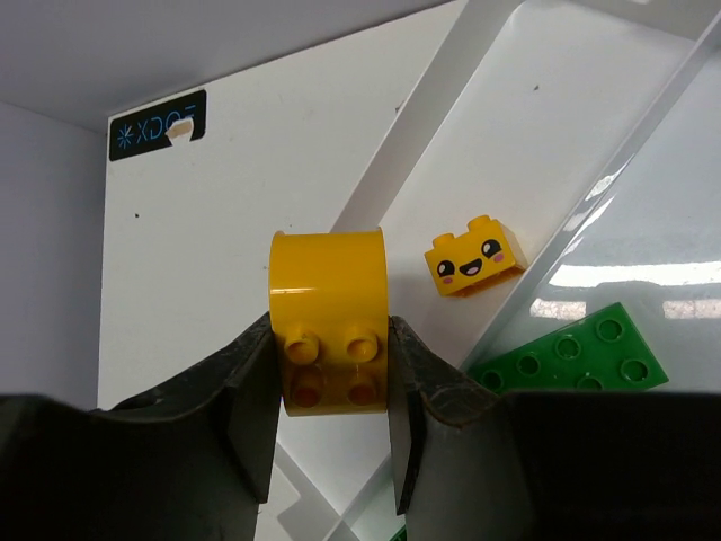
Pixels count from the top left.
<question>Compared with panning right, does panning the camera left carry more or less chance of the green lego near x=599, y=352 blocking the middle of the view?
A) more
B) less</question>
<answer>B</answer>
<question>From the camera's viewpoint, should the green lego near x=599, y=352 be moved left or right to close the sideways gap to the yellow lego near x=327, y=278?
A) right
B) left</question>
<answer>B</answer>
